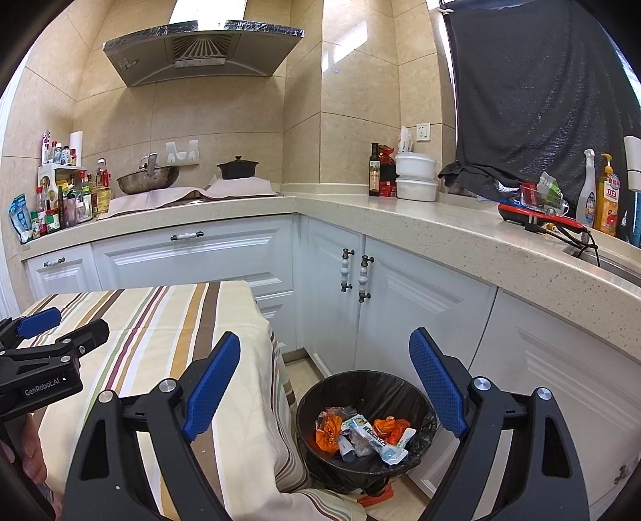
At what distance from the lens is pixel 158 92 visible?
0.85 metres

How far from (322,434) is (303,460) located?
0.08m

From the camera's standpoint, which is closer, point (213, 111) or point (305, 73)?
point (305, 73)

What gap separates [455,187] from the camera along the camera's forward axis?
864mm

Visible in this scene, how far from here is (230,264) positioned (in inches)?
33.21

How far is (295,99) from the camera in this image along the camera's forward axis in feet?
3.52

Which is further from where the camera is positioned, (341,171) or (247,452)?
(341,171)

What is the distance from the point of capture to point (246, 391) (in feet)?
0.85

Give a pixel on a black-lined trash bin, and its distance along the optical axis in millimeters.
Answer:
(369,391), 527 millimeters

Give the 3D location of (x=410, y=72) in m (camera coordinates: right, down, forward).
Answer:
(0.434, -0.996, 0.887)

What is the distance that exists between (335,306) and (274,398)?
45.1cm

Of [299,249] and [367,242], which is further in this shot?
[299,249]

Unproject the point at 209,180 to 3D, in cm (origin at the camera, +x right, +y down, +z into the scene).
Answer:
(-63.1, -48.9, 118.7)

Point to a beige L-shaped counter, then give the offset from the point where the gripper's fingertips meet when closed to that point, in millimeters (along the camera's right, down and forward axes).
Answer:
(441, 233), offset (179, -92, 216)

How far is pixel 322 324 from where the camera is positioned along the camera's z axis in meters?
0.88

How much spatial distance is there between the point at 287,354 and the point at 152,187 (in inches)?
37.82

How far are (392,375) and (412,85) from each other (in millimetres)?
1250

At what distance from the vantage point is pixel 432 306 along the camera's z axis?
1.385 ft

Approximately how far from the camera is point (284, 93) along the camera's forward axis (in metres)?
1.19
